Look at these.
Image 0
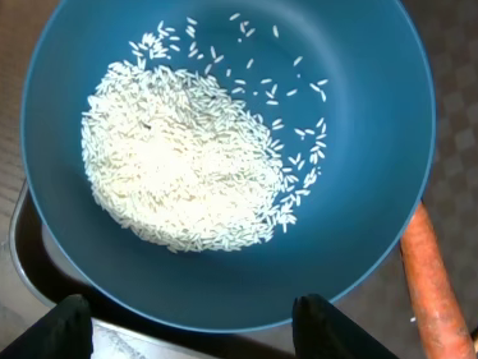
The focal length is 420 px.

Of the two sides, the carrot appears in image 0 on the right.
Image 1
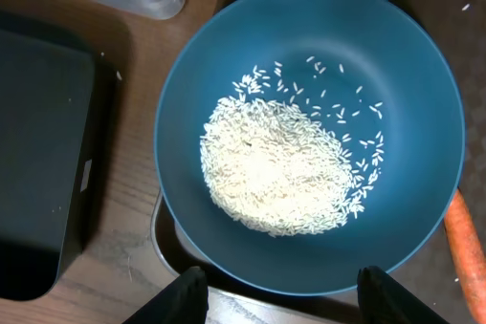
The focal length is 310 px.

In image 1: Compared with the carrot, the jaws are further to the left in the image.
